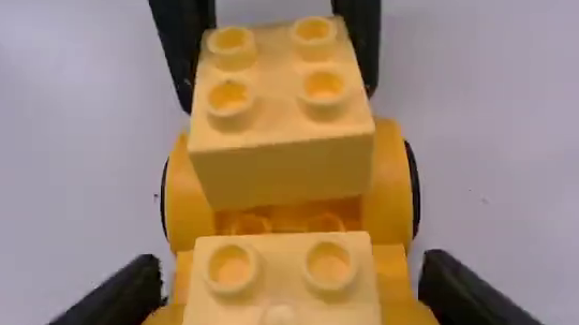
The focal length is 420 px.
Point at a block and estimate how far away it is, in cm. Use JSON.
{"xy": [283, 128], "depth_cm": 7.4}
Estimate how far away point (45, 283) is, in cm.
11.7
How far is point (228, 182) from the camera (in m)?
0.08
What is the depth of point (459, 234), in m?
0.12
